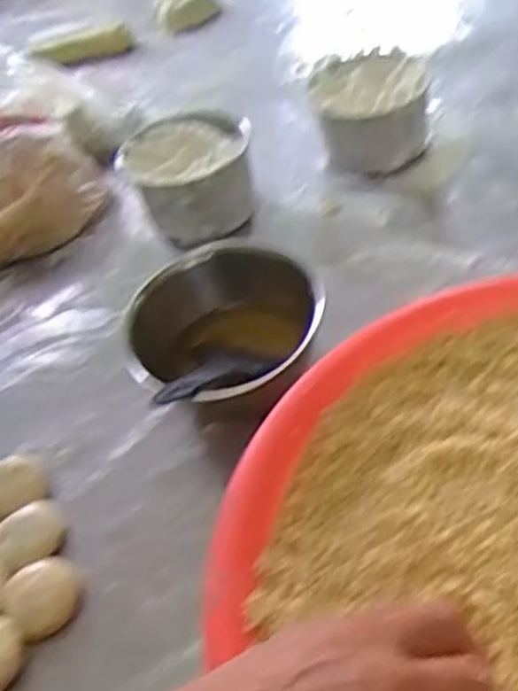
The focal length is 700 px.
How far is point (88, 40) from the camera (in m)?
1.022
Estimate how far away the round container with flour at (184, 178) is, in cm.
80.6
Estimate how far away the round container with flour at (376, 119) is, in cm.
85.8
